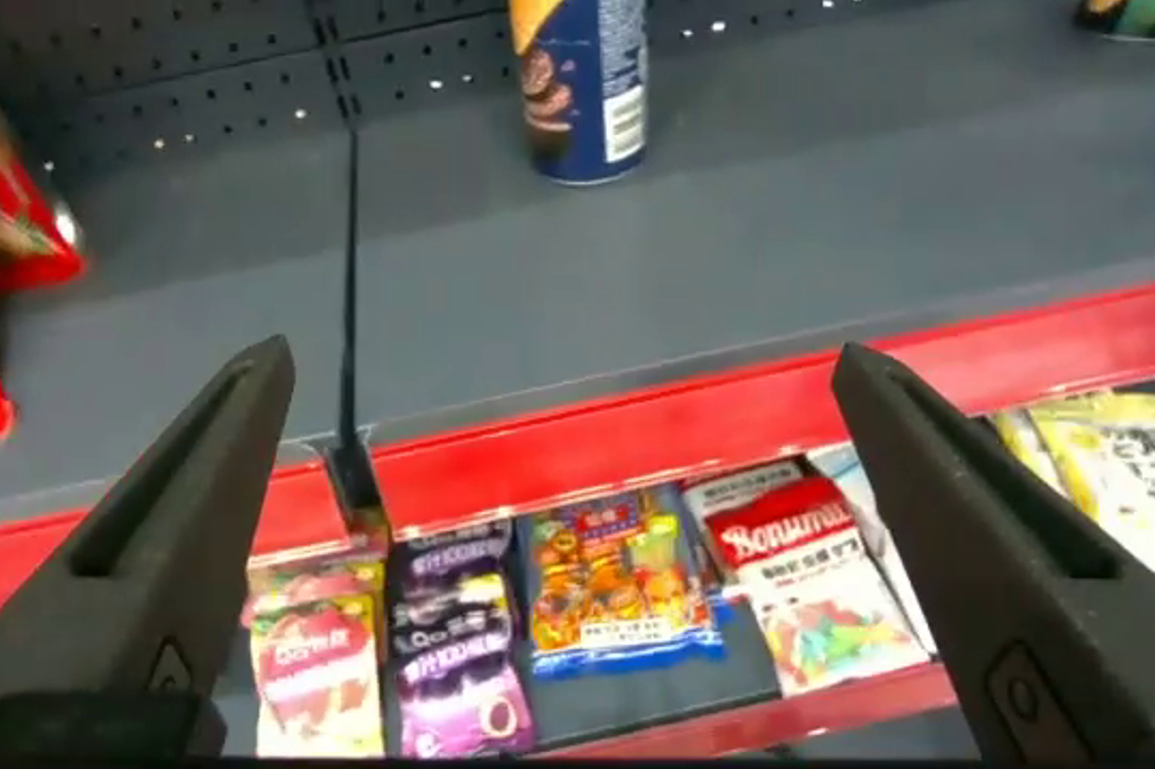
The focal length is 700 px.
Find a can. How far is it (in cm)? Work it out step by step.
Pixel: (575, 33)
Edge pixels: (521, 91), (643, 91)
Span in the image = 643 - 521 = 122 px
Real span ~ 6.2 cm
Distance = focal length * real span / span in the image = 700 * 6.2 / 122 = 35.6 cm
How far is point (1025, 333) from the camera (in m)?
0.27
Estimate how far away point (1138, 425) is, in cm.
67.1
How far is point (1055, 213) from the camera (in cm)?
30.2
